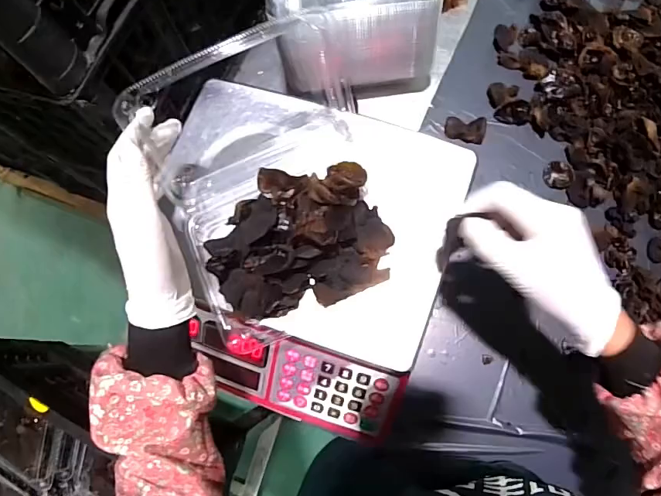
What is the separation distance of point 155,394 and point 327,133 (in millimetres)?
282

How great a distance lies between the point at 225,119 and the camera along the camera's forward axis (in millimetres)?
459

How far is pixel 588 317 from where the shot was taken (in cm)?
27.9

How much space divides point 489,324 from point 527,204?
233mm

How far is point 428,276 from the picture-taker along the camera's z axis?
0.416 m

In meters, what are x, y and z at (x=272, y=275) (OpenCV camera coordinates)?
(-0.047, 0.022, 0.383)

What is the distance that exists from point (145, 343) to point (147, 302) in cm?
3.1

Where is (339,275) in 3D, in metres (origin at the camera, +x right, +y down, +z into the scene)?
(0.007, 0.022, 0.385)

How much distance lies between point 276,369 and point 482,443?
9.50 inches

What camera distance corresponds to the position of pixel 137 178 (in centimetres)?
30.1

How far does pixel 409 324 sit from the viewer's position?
411 millimetres

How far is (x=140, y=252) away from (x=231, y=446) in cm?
46.3

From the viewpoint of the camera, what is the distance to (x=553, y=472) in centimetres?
44.6

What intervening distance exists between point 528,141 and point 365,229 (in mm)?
272

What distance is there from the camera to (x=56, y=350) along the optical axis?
68.3 cm

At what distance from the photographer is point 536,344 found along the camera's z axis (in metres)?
0.490

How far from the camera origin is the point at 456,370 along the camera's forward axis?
0.495m

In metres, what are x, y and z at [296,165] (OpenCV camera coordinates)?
(-0.033, -0.078, 0.447)
